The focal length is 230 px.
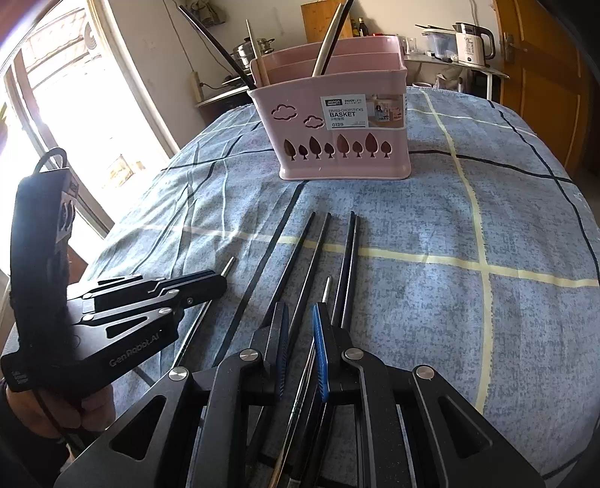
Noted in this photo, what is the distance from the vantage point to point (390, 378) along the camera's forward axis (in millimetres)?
64

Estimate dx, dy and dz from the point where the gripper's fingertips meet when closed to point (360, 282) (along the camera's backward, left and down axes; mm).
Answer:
(-21, -40, -16)

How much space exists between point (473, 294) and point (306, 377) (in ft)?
0.39

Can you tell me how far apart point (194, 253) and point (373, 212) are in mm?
172

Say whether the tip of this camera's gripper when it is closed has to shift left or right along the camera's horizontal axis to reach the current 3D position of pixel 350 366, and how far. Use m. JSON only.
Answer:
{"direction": "right", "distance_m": 0.017}

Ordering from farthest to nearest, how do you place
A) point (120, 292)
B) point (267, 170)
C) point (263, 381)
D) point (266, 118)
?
point (267, 170)
point (266, 118)
point (120, 292)
point (263, 381)

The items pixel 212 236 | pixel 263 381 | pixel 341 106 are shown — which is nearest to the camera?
pixel 263 381

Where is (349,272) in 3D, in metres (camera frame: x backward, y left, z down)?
(-0.157, -0.035, 0.014)

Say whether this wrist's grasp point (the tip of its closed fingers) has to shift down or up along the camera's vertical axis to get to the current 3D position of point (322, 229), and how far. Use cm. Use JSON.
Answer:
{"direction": "up", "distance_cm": 5.5}

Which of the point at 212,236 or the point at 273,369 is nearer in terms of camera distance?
the point at 273,369

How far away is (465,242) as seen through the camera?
0.14 m

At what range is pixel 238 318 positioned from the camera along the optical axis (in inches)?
6.22

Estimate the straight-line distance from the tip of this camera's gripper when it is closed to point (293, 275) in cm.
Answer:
4.4

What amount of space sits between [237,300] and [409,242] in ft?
0.45

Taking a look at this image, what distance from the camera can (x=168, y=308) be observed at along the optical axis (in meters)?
0.11

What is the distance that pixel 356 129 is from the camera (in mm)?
183

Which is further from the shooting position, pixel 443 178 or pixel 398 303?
pixel 443 178

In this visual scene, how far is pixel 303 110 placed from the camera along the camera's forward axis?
180 mm

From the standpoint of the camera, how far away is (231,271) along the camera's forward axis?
18.6 cm

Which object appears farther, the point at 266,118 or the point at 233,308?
the point at 266,118

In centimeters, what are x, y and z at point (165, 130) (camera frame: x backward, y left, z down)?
(-111.5, 82.7, -75.6)

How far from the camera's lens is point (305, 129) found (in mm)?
198

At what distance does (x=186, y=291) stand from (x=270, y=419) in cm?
10.0

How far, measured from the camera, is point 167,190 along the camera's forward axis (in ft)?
1.09

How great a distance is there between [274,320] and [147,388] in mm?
142

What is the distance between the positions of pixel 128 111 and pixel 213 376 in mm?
1731

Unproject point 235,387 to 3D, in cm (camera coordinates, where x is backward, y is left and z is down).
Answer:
(-6.1, 2.0, 4.2)
